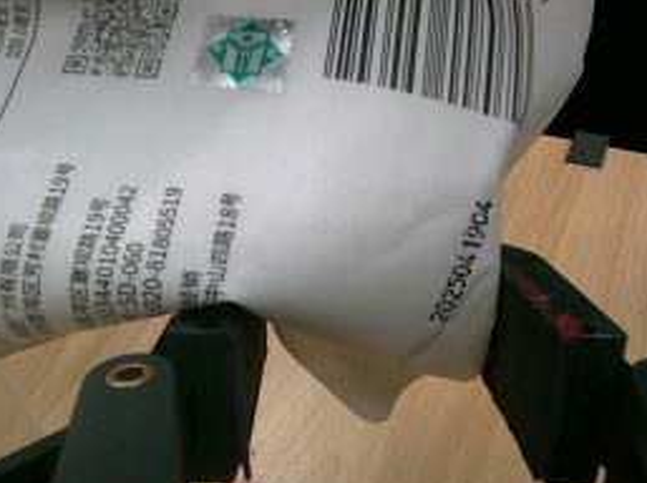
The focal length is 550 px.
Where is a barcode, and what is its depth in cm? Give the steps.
Pixel: (429, 33)
Opposite edges: (335, 9), (531, 56)
Apparent size = √((531 − 335)² + (56 − 9)²) = 202 px
Real size ≈ 2.7 cm
Distance = focal length × real size / apparent size = 550 × 2.7 / 202 = 7.4 cm
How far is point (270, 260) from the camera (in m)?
0.067
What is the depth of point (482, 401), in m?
0.194
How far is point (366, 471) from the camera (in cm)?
17.4
